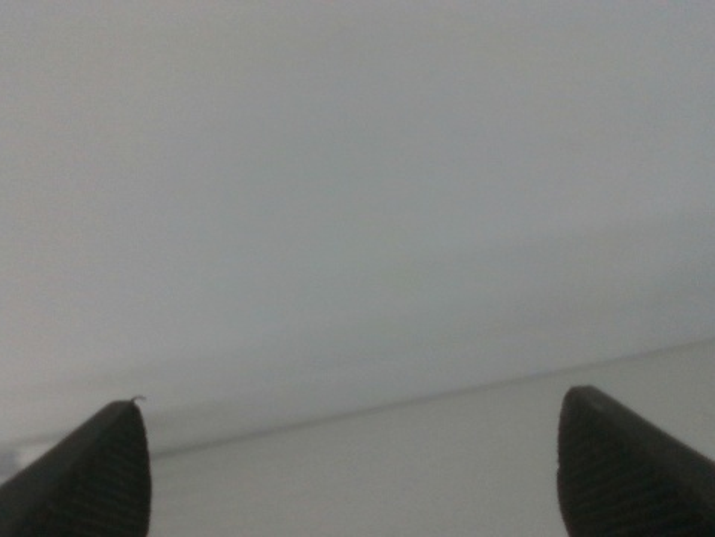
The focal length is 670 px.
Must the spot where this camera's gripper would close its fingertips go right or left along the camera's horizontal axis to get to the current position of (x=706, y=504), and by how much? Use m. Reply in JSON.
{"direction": "right", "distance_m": 0.041}

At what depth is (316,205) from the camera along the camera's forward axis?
548mm

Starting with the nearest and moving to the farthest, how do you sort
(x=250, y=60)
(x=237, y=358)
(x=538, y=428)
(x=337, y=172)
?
(x=250, y=60) < (x=337, y=172) < (x=237, y=358) < (x=538, y=428)

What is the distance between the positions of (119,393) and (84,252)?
0.145m

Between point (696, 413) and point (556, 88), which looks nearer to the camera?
point (556, 88)

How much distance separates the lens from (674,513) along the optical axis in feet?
0.281

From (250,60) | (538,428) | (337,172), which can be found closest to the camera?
(250,60)

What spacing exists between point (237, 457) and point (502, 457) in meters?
0.251

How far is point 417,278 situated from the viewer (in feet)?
2.027

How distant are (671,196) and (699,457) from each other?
62.0cm

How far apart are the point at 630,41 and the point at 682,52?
0.179ft

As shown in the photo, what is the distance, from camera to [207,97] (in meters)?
0.478

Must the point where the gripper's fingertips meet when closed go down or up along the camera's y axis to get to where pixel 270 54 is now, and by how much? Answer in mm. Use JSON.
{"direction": "up", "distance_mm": 184}

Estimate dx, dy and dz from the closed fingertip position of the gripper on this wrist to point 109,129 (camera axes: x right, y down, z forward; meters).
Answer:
(-0.173, -0.129, 0.349)

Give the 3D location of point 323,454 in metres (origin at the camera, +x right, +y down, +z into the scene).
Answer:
(-0.032, 0.178, 0.648)

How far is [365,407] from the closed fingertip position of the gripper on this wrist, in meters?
0.582

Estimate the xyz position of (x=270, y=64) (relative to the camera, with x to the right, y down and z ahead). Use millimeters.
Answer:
(-63, -146, 484)

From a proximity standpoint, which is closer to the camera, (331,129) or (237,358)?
(331,129)

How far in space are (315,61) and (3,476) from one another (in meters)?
0.363

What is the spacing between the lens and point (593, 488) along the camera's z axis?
0.108m

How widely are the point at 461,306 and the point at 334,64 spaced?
0.882 ft

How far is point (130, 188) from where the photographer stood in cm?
49.5

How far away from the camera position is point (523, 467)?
24.93 inches

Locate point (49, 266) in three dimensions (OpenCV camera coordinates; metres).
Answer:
(-0.234, -0.002, 0.507)

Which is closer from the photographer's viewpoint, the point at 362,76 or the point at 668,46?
the point at 362,76

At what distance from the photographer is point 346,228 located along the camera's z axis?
1.866 ft

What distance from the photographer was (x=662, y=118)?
60.0 cm
